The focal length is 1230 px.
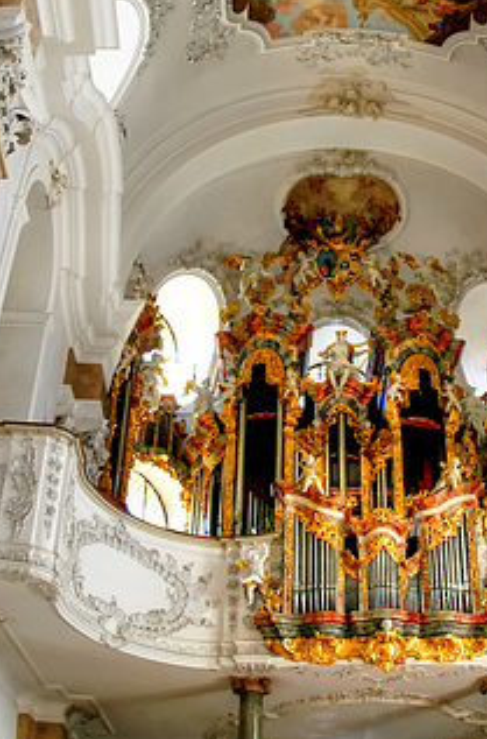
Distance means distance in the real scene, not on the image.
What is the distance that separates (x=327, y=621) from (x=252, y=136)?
8.68 meters

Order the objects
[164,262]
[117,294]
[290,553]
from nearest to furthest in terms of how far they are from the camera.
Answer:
[290,553] → [117,294] → [164,262]

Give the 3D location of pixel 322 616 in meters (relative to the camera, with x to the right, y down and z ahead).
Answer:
(0.84, 2.61, 12.96)

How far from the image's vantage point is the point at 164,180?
17982mm

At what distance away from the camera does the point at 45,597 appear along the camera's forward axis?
11189mm

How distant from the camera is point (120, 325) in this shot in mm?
16606

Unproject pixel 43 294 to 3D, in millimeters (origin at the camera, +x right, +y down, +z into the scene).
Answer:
(-2277, -853, 14258)

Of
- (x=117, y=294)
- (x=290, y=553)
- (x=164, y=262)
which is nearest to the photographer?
(x=290, y=553)

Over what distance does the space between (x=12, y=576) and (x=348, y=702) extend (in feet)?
16.8

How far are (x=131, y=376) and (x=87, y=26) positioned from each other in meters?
5.41

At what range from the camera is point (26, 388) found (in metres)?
13.8

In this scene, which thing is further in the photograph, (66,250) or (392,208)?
(392,208)

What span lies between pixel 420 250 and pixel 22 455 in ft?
34.8

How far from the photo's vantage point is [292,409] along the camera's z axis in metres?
16.1

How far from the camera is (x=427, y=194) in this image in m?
19.8

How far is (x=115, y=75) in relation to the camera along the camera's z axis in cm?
1663

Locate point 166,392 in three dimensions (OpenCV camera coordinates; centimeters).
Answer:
(-113, 34, 1829)

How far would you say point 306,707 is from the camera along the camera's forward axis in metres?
14.3

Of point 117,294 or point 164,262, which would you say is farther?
point 164,262

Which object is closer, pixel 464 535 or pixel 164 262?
pixel 464 535

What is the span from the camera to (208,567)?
1359cm

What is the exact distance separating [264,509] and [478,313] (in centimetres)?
557

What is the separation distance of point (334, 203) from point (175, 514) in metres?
5.89
